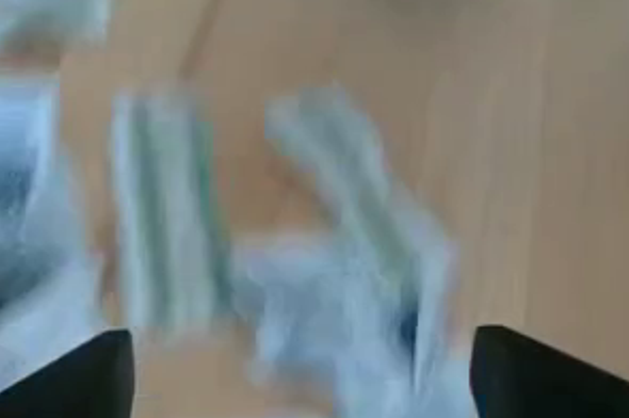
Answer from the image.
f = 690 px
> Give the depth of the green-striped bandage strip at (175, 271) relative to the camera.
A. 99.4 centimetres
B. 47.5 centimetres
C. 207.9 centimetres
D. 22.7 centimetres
D. 22.7 centimetres
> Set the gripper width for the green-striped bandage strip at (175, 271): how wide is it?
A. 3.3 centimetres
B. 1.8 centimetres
A. 3.3 centimetres
